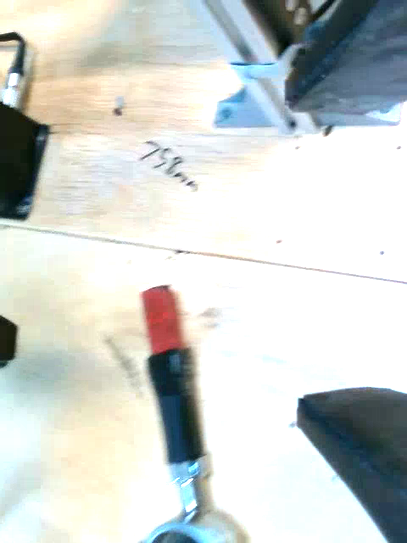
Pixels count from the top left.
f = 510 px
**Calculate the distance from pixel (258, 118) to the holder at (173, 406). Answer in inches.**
~8.4 inches.

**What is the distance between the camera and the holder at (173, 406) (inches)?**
~13.5 inches.

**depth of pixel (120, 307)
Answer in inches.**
~16.1 inches.

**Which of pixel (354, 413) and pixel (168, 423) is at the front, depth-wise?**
Pixel (354, 413).

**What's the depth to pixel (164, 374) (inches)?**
~13.7 inches.

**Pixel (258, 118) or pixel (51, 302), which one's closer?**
Pixel (258, 118).

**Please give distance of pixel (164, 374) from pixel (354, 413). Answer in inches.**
~10.1 inches.

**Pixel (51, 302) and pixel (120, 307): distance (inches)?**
~2.9 inches.

